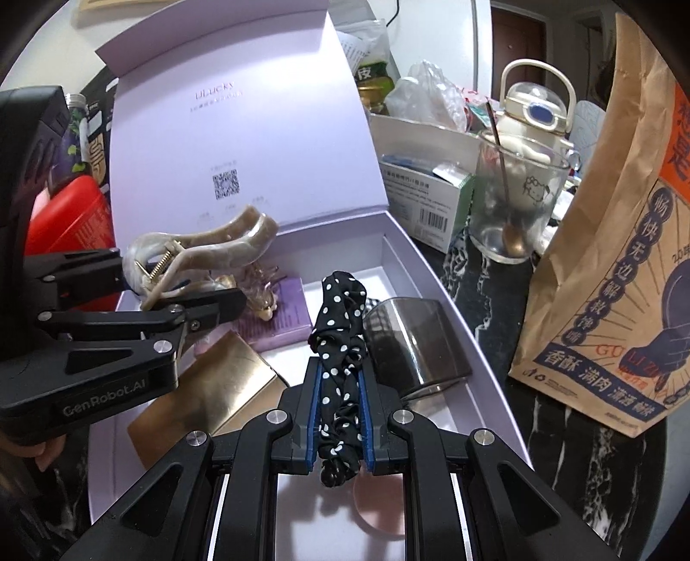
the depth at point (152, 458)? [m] 0.097m
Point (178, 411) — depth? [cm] 11.5cm
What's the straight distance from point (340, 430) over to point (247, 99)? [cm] 22.2cm
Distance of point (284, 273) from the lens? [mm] 202mm
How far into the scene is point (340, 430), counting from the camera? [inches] 3.6in
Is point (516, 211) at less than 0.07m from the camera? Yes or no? no
